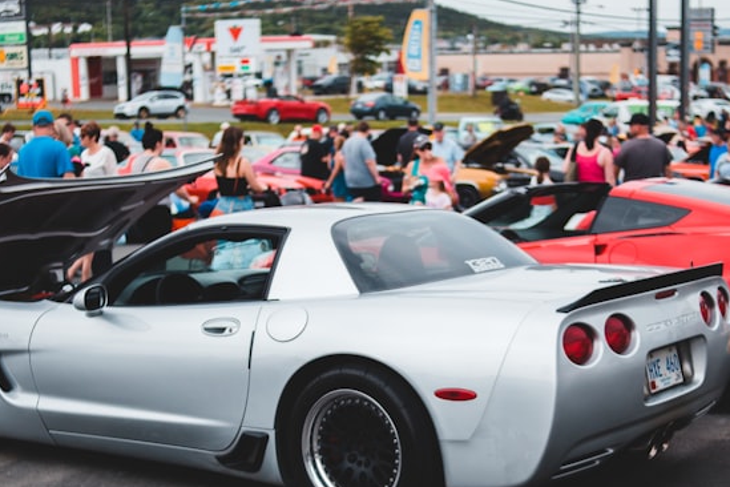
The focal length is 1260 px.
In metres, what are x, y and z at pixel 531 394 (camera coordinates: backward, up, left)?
(-4.55, -0.55, -0.61)

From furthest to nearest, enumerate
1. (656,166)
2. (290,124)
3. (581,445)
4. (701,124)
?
1. (290,124)
2. (701,124)
3. (656,166)
4. (581,445)

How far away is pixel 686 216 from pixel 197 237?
3.15m

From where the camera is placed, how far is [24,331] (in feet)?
20.1

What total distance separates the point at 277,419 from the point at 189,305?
2.58 ft

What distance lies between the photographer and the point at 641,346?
492cm

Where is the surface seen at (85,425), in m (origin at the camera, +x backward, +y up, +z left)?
(-5.87, -0.85, 1.31)

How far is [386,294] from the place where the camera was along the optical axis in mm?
5231

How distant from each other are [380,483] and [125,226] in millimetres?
2819

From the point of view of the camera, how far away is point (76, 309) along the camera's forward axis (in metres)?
6.00

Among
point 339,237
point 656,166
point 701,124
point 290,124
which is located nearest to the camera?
point 339,237

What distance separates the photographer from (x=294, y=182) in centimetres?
2139

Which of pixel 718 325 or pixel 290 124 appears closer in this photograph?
pixel 718 325

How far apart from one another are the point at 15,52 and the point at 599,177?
73.7m

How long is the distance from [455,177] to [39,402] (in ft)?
54.8

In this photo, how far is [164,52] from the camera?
7852 cm

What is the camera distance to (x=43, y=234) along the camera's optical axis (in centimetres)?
689

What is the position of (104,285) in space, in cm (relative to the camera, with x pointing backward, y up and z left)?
(-600, -20, 124)

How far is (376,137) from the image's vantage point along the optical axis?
2224 cm

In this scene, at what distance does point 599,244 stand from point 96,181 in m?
3.16

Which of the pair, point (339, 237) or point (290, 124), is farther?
point (290, 124)

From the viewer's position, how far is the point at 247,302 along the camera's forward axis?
5477 mm

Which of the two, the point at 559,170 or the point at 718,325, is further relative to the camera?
the point at 559,170
